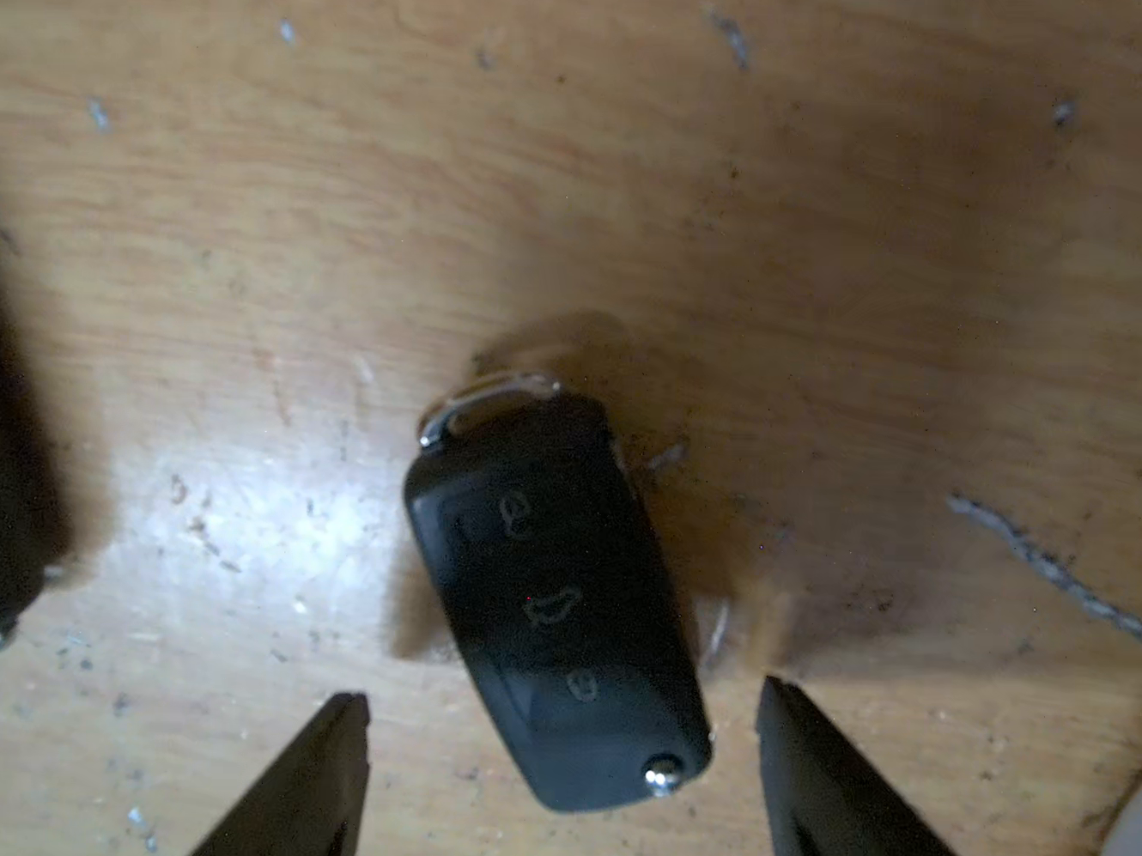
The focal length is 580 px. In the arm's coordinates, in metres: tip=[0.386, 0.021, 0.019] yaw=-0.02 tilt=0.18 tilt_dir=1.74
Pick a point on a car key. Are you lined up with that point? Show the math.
Car key: at (553, 595)
Spot straight below the gripper: (552, 720)
Gap right in the image: about 0.000 m
Gap up in the image: about 0.026 m
Image right, in the arm's axes = (cos(yaw), sin(yaw)) = (cos(-0.02), sin(-0.02)) = (1.000, -0.020)
Image up, in the arm's axes = (-sin(yaw), cos(yaw)) = (0.020, 1.000)
Move = gap right * image right + gap up * image up = 0.000 * (1.000, -0.020) + 0.026 * (0.020, 1.000) = (0.001, 0.026) m
Target = tip + move = (0.386, 0.021) + (0.001, 0.026) = (0.387, 0.047) m
Distance to move = sqrt(0.001^2 + 0.026^2) = 0.026 m
Lined up (within 0.02 m)? 0.026 >= 0.02, so no
